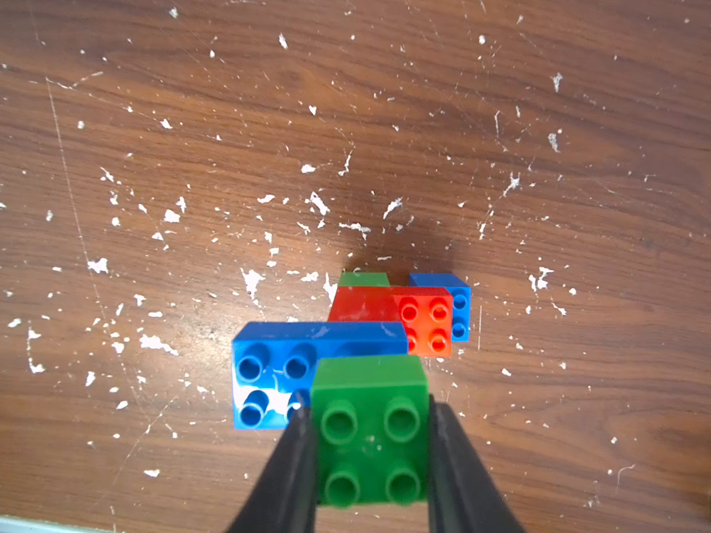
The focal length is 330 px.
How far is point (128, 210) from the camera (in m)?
0.23
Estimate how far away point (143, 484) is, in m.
0.24
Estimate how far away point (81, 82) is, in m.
0.22
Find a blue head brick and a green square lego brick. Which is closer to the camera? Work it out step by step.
Blue head brick: at (278, 352), depth ≈ 11.8 cm
Green square lego brick: at (367, 393), depth ≈ 8.7 cm
Depths: 8.7 < 11.8
Closer to the camera: green square lego brick
